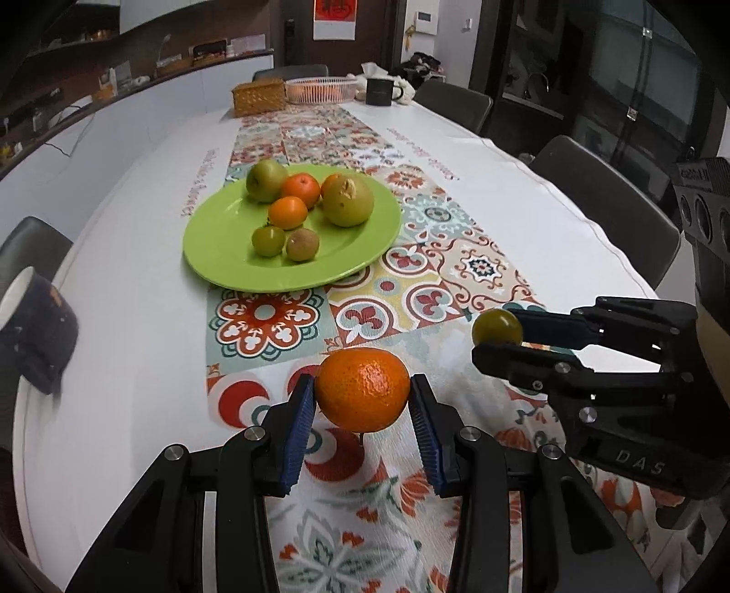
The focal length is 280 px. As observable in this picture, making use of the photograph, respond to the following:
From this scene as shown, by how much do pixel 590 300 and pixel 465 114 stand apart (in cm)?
68.9

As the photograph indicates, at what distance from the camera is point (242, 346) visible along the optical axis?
18.4 centimetres

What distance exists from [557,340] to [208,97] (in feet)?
6.616

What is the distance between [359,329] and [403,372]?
0.089 m

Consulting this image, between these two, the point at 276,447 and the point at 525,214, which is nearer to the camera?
the point at 276,447

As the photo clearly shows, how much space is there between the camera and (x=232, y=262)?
220mm

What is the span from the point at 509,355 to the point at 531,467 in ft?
0.204

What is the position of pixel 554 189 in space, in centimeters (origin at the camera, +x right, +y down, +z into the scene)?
(36.9, -23.0, 40.8)

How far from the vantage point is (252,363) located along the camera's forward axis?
6.98 inches

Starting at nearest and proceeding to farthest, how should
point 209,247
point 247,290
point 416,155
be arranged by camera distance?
point 247,290 < point 209,247 < point 416,155

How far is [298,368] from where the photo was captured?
0.178 m

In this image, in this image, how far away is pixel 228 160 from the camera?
395 mm

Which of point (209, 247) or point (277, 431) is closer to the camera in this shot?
point (277, 431)

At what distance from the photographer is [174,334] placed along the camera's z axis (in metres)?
0.186

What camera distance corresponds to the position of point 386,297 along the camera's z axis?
21.9 centimetres

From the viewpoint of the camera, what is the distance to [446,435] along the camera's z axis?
0.078m

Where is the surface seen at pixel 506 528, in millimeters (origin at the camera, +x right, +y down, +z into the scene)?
(31, 47, 41)

